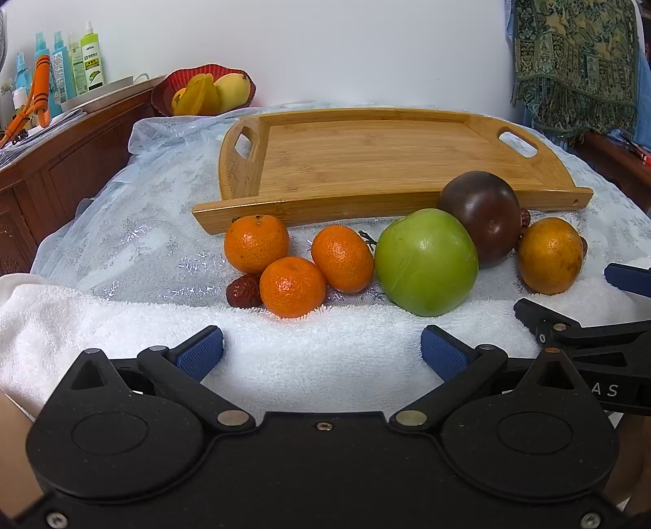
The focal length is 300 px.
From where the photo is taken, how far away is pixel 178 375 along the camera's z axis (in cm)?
7.5

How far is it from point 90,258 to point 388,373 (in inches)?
10.41

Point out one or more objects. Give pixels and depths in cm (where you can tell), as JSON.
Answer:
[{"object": "green apple", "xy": [425, 262], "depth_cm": 14.4}, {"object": "white towel", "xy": [325, 346], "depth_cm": 14.4}, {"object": "red bowl", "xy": [162, 92], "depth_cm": 50.2}, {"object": "wooden cabinet", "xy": [61, 162]}, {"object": "bamboo tray", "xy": [366, 154], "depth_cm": 30.5}, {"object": "dark purple fruit", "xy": [481, 217], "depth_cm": 16.8}]

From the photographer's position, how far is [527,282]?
17.3cm

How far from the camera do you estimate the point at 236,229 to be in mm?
176

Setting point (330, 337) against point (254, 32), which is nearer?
point (330, 337)

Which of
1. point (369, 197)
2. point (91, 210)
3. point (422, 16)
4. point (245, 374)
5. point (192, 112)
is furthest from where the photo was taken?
point (422, 16)

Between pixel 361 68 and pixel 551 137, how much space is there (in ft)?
1.768

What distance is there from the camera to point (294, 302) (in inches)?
6.11

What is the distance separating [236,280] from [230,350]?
0.141 ft

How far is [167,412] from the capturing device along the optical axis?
0.056m

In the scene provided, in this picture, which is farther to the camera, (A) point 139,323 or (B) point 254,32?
(B) point 254,32

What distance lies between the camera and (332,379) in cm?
13.3

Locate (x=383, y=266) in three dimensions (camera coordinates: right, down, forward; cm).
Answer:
(3.1, 0.6, 15.7)

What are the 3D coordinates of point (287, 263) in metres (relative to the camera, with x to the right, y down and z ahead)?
(-0.020, 0.004, 0.165)

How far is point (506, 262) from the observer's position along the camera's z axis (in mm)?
192

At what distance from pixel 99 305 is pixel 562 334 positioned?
10.45 inches

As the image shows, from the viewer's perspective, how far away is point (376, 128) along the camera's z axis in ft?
1.243
